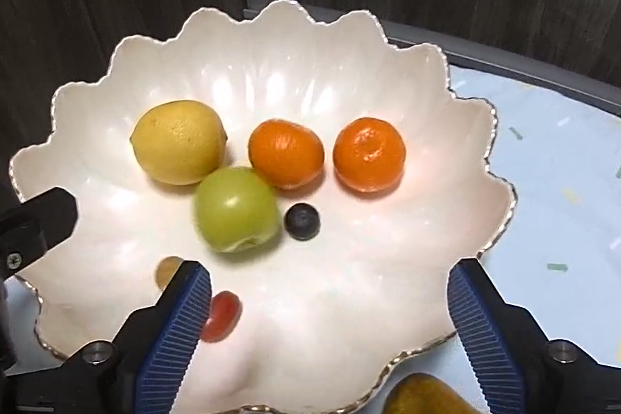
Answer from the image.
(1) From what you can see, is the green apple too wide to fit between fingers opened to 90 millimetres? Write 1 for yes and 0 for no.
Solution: 0
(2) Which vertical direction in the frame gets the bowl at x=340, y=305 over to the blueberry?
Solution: Up
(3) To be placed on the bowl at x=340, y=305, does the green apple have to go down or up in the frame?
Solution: Down
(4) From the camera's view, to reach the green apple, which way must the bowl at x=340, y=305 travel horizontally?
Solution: Left
